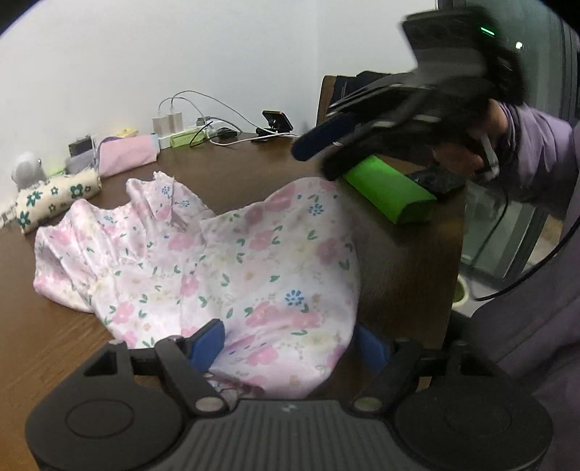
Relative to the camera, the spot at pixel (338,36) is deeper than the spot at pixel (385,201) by 61.2 cm.
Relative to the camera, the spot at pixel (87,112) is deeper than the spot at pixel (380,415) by 46.3 cm.
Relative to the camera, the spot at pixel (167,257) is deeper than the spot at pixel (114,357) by 12.6 cm.
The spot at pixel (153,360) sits 8.3 cm from the camera.
